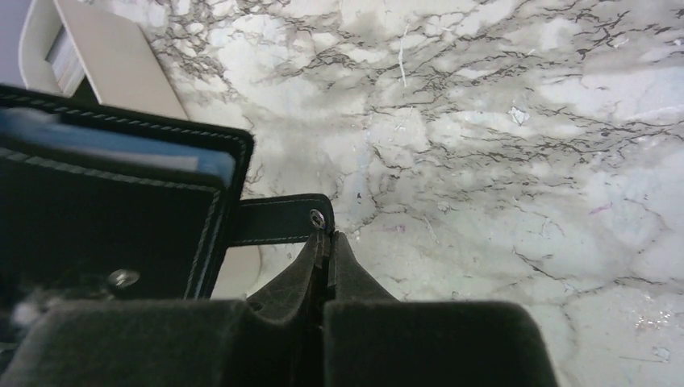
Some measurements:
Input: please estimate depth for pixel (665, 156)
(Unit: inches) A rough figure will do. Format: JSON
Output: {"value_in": 7}
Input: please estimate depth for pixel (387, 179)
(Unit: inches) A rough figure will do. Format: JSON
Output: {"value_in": 10}
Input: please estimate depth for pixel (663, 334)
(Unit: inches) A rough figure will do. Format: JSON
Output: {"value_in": 7}
